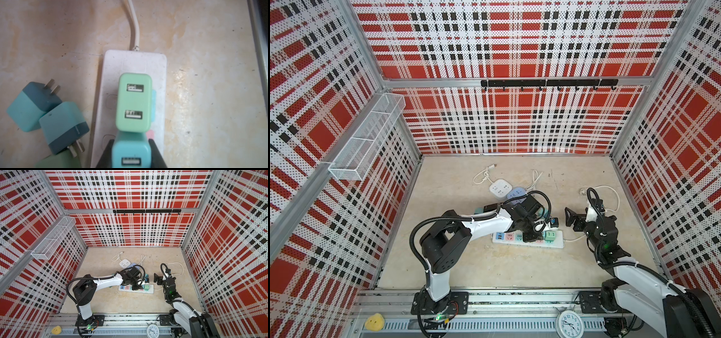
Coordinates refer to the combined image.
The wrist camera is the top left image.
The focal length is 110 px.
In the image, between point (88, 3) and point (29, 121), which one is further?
point (88, 3)

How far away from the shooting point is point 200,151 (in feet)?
0.463

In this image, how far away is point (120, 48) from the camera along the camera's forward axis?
0.162m

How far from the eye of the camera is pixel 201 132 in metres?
0.145

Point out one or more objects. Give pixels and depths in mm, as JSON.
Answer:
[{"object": "teal plug", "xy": [131, 159], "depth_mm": 66}, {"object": "light green plug", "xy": [134, 104], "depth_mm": 71}, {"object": "white power strip", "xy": [157, 65], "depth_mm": 125}]

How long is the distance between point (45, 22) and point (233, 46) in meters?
0.295

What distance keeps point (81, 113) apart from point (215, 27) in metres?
0.227

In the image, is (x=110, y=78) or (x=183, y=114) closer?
(x=110, y=78)

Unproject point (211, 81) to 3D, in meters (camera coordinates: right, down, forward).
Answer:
(0.110, -0.003, 0.155)

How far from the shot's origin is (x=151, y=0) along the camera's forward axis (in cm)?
17.4

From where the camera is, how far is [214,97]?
0.152 m

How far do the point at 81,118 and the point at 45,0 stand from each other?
195 millimetres

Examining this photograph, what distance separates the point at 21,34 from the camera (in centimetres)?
16.5

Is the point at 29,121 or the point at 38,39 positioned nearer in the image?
the point at 29,121

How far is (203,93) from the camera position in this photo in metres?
0.152

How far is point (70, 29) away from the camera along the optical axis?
0.167 metres

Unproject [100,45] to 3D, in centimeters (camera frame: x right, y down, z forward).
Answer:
(-5.3, -5.6, 16.3)

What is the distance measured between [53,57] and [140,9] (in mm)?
154
